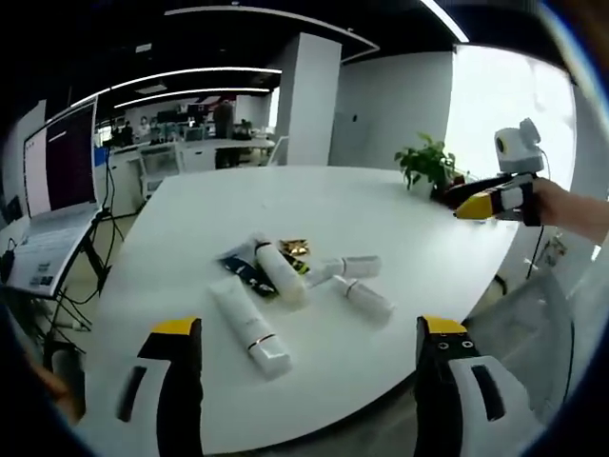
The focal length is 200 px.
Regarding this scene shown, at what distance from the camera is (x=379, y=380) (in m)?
0.201

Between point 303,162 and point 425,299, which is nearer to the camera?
point 425,299

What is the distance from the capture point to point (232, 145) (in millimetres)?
2248

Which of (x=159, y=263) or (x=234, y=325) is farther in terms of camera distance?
(x=159, y=263)

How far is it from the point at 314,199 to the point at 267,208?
199 millimetres

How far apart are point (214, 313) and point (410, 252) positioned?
0.478 m

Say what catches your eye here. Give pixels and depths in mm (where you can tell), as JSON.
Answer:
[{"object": "white pillar", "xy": [304, 95], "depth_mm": 2491}, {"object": "potted plant", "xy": [429, 162], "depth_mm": 879}, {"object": "laptop", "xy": [43, 237]}, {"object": "long white tube", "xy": [249, 327], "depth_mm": 239}, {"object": "dark packet", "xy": [245, 268], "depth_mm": 370}, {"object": "white table", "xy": [381, 208], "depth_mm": 745}]

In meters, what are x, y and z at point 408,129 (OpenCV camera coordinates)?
(1.437, -1.427, 2.384)

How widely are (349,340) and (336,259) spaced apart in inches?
6.66

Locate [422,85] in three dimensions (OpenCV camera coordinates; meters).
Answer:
(1.591, -2.008, 1.954)

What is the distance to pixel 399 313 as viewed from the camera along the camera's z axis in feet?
1.015

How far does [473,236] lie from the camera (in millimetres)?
632

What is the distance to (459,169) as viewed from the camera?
6.243 ft

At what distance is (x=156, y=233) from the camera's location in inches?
17.24

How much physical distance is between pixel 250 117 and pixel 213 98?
133.7cm

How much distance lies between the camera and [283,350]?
21.7 cm

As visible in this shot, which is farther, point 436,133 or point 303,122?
point 303,122

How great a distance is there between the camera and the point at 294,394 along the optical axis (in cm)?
18.2
